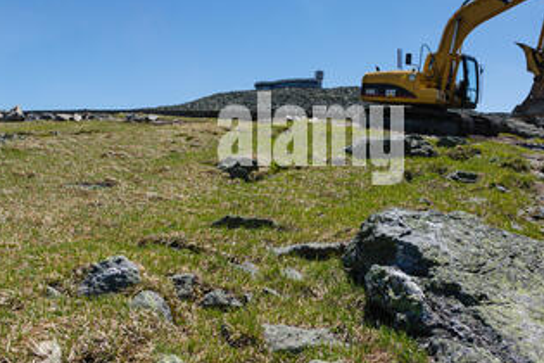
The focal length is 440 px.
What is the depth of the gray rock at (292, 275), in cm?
714.3
